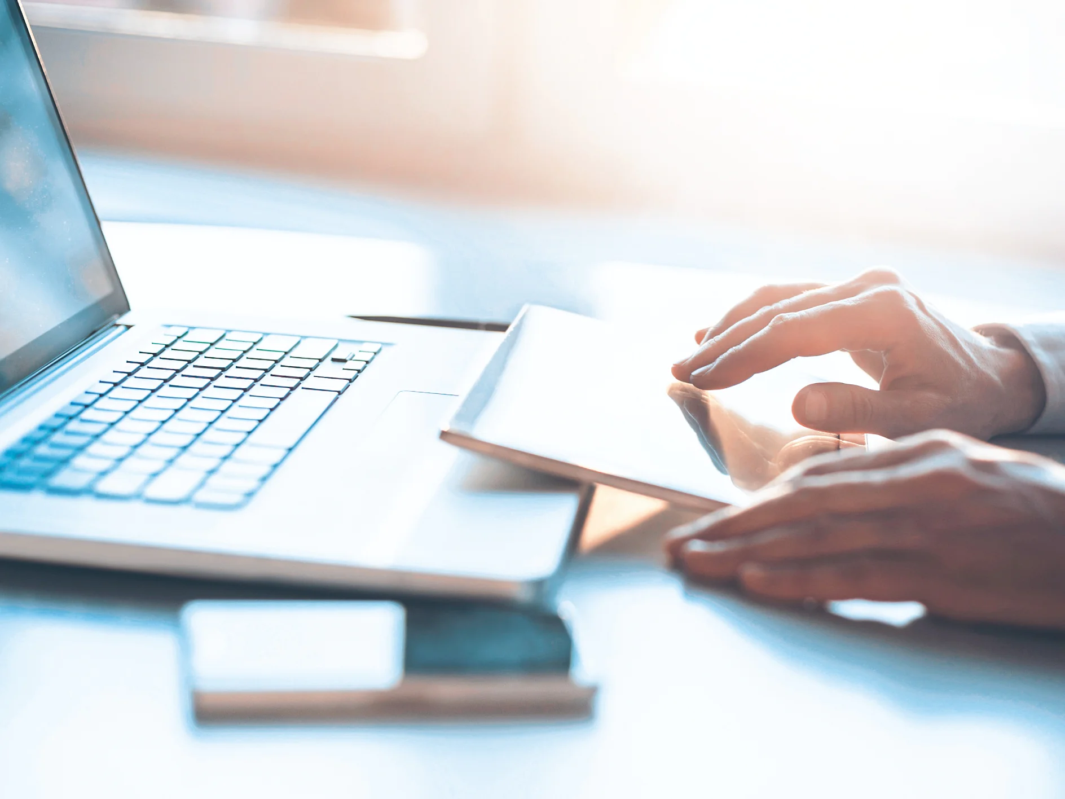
The physical length of the smartphone comes to roughly 13.7cm.
The image puts the tablet at a depth of 57.3cm.
The distance from the camera to the smartphone comes out to 43.5cm.
